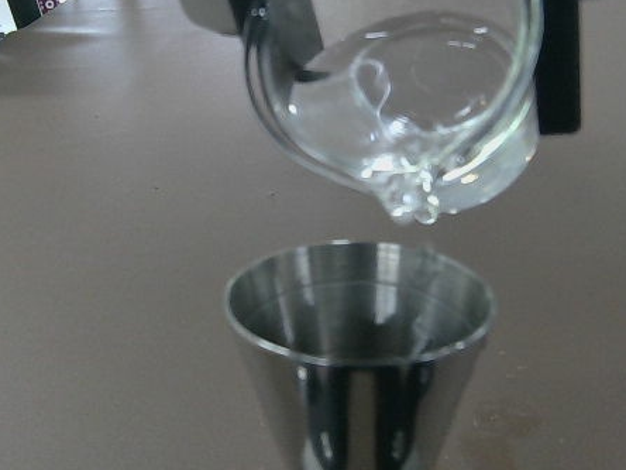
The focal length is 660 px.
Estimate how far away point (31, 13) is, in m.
0.976
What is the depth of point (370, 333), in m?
0.137
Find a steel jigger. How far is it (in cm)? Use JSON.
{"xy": [360, 369], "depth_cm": 9.9}
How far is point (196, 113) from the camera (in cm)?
63.0
